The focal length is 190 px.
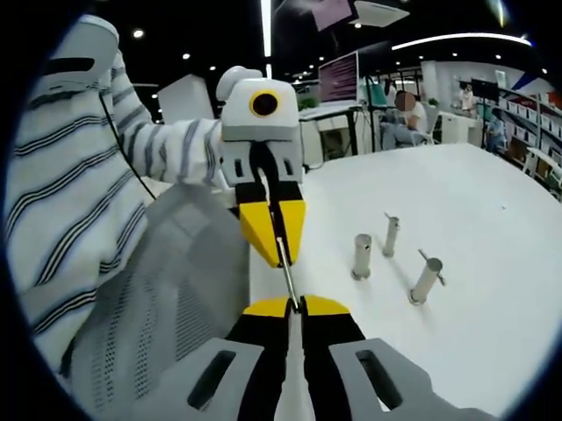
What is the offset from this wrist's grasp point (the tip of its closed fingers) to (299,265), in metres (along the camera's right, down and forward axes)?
(0.009, 0.013, 0.141)

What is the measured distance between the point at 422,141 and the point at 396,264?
2097mm

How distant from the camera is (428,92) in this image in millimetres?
3243

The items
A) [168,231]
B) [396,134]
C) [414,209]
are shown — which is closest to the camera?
[168,231]

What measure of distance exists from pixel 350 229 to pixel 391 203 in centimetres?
11.7

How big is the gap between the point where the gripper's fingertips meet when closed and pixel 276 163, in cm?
11.8

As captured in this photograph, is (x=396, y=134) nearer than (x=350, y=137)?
No

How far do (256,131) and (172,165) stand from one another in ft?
0.603

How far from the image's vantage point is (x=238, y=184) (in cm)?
14.0

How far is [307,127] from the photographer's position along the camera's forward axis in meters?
1.848

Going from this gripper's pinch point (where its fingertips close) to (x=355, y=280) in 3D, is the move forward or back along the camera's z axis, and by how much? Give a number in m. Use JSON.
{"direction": "forward", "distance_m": 0.097}

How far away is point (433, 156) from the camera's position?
519 millimetres

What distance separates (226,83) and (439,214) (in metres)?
0.400

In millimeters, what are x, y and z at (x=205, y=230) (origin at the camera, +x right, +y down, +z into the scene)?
(-133, 25, 269)

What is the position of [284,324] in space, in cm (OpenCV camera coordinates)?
(-0.2, 4.9, 7.3)

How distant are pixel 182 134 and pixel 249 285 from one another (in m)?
0.258

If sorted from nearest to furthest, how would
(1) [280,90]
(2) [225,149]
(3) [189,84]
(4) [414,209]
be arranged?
(1) [280,90], (2) [225,149], (4) [414,209], (3) [189,84]

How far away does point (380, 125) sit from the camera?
183.4 centimetres

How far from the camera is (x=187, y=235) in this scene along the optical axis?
0.236 m

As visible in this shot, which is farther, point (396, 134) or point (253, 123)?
point (396, 134)

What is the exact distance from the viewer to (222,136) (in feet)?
0.531

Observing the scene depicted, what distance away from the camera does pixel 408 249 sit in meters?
0.238

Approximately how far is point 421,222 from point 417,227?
0.71 inches

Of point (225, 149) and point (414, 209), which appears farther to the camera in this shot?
point (414, 209)

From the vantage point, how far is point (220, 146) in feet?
0.543

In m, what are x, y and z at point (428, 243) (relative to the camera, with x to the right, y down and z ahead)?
(0.220, 0.046, 0.233)

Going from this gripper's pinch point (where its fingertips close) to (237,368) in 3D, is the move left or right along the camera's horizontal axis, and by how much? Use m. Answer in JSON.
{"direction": "left", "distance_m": 0.020}
